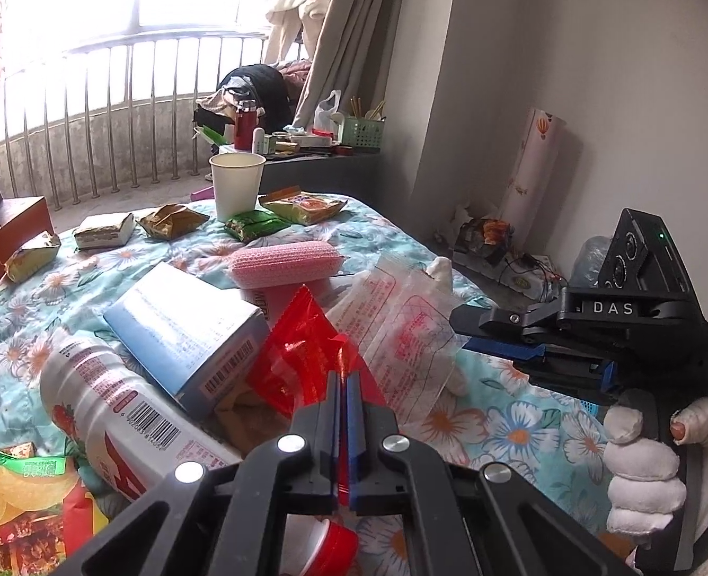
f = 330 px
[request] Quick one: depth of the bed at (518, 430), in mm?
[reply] The depth is 217 mm.
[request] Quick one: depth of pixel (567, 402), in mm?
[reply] The depth is 244 mm.
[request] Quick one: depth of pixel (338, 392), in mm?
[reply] The depth is 106 mm.
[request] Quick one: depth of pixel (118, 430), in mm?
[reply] The depth is 113 mm.
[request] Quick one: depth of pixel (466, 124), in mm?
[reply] The depth is 1333 mm.
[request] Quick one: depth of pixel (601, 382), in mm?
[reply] The depth is 158 mm.
